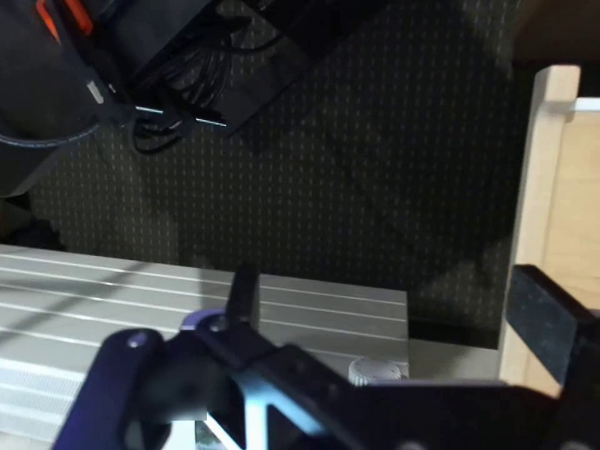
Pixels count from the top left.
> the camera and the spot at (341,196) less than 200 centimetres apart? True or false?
true
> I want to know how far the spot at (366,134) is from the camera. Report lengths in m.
1.007 metres
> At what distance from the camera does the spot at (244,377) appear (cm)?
9.6 centimetres
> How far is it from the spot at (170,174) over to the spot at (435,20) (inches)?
27.5 inches
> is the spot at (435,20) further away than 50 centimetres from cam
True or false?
true
